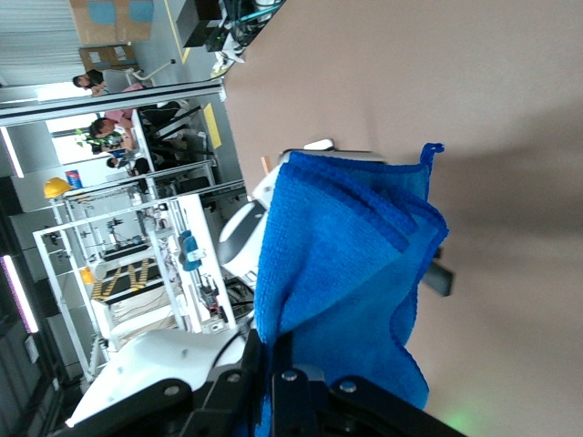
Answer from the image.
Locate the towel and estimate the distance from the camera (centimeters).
(346, 273), 14.8 cm
